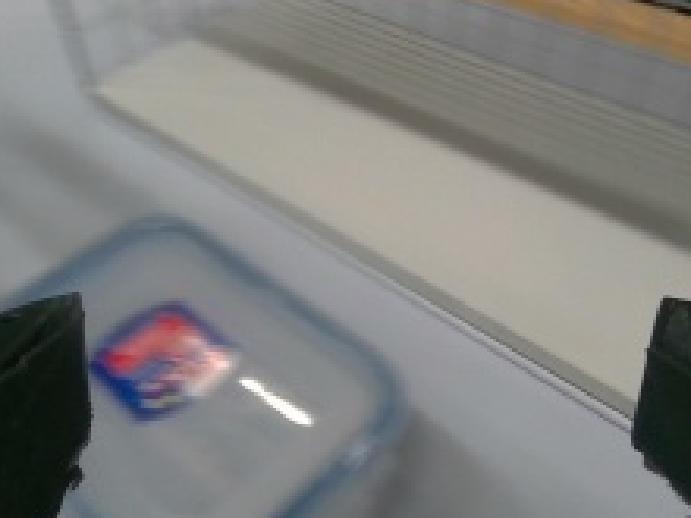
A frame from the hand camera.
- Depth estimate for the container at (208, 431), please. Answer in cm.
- 17.7 cm
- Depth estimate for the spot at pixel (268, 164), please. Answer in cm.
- 32.3 cm
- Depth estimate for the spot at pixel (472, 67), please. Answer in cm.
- 38.0 cm
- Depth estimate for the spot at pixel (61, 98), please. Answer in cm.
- 39.4 cm
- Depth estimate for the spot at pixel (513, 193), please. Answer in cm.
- 30.5 cm
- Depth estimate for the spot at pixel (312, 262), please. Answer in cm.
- 29.6 cm
